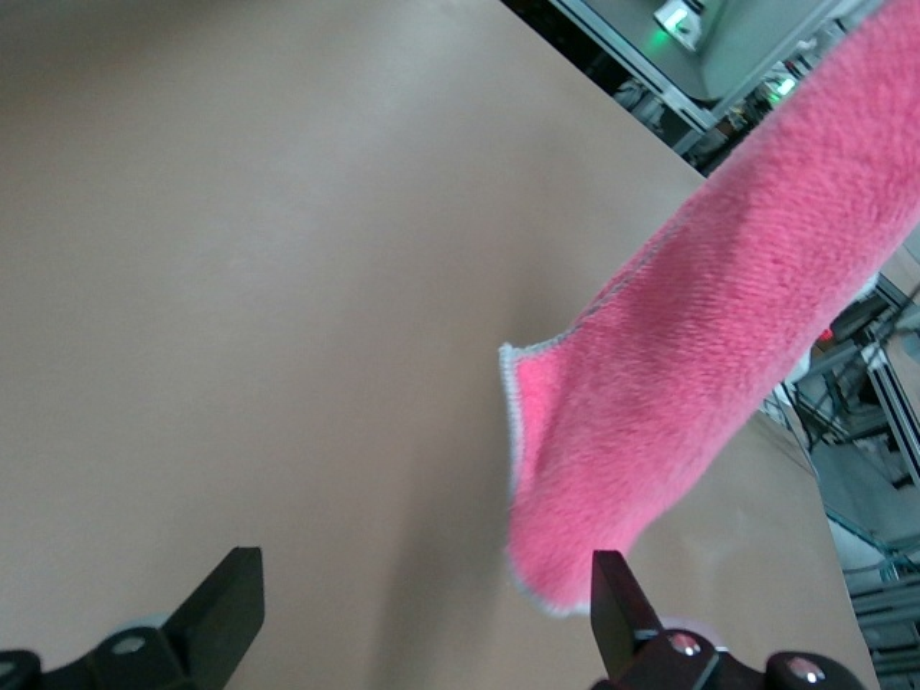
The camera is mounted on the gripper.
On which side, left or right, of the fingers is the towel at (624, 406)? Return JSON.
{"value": "right"}
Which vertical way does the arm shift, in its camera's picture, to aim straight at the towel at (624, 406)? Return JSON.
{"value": "up"}
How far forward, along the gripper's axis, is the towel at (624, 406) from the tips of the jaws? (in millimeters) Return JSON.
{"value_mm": 115}
